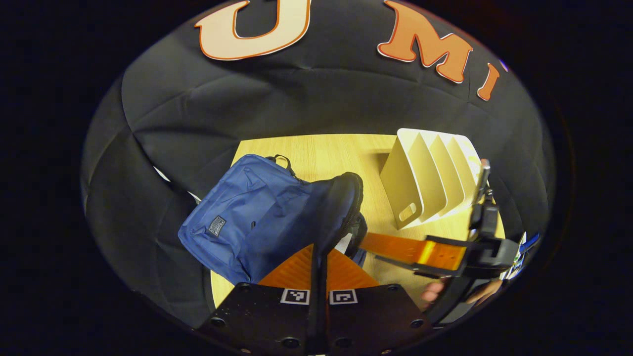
Pixel (x=420, y=159) sits 15.2 inches from the camera.
Of the cream bookshelf at (x=430, y=180) and the wooden table at (x=321, y=148), the camera is closer to the cream bookshelf.
Of the blue schoolbag at (x=252, y=217) and pixel (x=279, y=94), the camera is closer to the blue schoolbag at (x=252, y=217).
Looking at pixel (x=260, y=168) and pixel (x=261, y=124), what sits nearer the lens is pixel (x=260, y=168).
